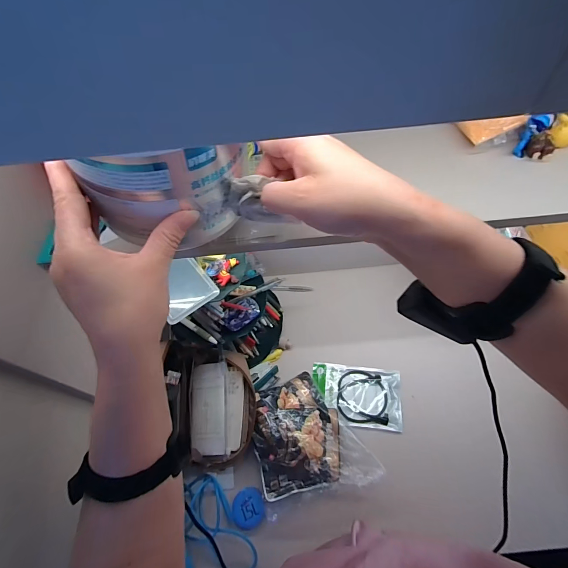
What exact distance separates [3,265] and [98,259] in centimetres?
14.2

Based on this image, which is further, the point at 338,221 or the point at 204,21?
the point at 204,21

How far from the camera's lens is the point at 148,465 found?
9.85 inches

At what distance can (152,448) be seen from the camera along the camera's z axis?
0.250 meters

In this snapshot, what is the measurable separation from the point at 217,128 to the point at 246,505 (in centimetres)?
64.9

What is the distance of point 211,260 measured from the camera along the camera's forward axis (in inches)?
21.10

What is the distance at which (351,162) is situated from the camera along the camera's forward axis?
0.218 m

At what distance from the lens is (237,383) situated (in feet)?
2.007

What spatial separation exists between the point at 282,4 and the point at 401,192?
0.513 metres

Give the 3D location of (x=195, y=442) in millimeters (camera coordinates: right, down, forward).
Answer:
(-159, 285, 588)

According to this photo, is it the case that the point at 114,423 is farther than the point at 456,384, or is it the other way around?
the point at 456,384

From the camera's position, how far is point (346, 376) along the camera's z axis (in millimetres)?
665

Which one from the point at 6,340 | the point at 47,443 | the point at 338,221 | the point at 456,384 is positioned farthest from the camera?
the point at 456,384

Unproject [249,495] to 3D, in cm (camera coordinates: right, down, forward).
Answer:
(-5.9, 36.4, 56.2)

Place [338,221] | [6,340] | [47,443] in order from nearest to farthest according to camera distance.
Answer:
[338,221], [6,340], [47,443]

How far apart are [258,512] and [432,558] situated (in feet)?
0.920

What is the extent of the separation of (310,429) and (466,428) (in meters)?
0.276

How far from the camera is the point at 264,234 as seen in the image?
348 mm

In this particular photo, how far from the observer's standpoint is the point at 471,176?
408 millimetres

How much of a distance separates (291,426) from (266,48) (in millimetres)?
655

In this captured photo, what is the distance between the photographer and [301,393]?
61.9 cm

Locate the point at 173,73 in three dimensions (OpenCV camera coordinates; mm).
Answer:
(-172, -327, 510)

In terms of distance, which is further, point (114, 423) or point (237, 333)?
point (237, 333)
